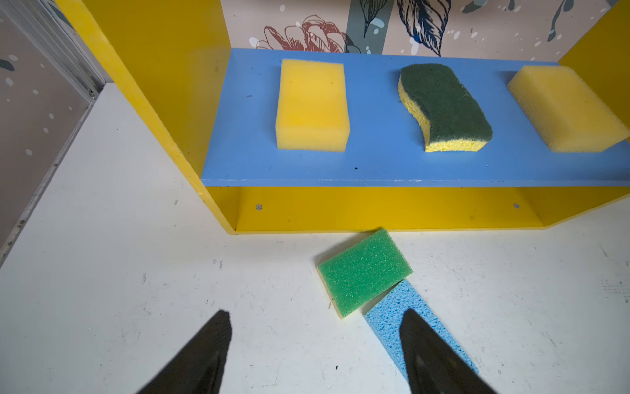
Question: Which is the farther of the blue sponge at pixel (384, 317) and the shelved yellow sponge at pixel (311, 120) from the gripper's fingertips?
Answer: the blue sponge

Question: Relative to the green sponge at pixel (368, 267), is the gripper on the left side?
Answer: yes

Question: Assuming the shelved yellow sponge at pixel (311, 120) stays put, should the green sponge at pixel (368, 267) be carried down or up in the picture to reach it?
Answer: up

